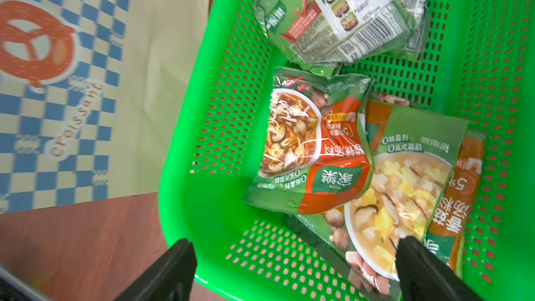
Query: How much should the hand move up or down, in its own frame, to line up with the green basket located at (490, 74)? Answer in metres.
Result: up by 0.033 m
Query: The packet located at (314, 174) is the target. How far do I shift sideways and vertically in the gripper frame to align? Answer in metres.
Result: right by 0.014 m and down by 0.055 m
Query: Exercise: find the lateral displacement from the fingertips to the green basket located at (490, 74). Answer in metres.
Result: right by 0.158 m
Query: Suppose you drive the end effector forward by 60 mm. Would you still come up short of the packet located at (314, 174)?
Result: yes
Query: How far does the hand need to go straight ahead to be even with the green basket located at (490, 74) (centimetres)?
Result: 12.7 cm
